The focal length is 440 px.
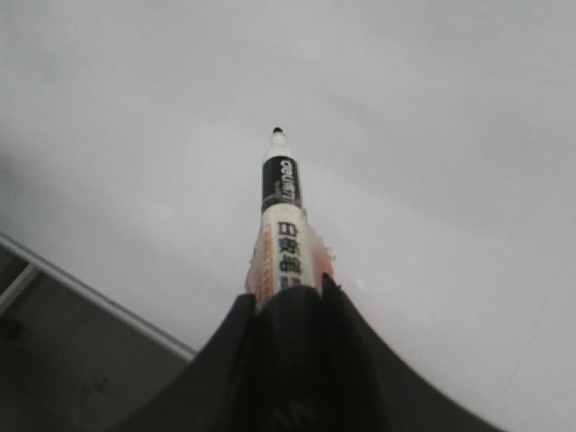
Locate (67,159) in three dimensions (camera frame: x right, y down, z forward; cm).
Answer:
(-20.4, -4.3, 41.9)

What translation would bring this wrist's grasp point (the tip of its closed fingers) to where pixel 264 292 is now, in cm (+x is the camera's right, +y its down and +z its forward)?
(-0.9, -0.8, 0.6)

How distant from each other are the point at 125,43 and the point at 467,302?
0.31 meters

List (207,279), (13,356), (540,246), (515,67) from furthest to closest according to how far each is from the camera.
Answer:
1. (13,356)
2. (207,279)
3. (540,246)
4. (515,67)

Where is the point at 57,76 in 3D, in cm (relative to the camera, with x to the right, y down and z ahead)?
(-19.5, -11.0, 38.3)

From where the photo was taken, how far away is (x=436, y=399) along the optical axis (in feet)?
0.22

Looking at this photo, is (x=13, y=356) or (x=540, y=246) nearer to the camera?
(x=540, y=246)

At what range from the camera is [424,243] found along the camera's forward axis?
0.29m

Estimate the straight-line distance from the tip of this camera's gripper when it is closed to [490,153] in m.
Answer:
0.19

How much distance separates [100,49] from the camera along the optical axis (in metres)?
0.35

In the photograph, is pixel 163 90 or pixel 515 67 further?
pixel 163 90

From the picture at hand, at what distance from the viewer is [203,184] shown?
14.11 inches

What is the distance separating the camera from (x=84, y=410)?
3.389ft

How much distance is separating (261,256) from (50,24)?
33.5 centimetres

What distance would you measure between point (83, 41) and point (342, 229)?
0.25m

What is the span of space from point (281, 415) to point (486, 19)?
0.23 m

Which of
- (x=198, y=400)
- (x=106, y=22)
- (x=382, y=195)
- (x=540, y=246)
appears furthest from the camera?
(x=106, y=22)

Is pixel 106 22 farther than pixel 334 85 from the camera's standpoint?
Yes

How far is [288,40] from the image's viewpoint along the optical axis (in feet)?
0.93

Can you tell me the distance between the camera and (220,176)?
1.140 feet

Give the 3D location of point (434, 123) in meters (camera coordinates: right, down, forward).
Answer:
(0.087, -0.048, 0.262)

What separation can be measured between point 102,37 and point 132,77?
0.123 ft

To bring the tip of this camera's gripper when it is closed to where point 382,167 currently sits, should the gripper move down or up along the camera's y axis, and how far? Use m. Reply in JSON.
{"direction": "up", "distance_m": 0.056}

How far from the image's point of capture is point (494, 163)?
255 mm

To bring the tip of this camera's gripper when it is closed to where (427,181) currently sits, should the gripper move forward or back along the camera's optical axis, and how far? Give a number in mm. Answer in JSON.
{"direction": "forward", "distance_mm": 159}

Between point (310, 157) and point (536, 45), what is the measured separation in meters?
0.14

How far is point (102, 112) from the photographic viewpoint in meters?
0.38
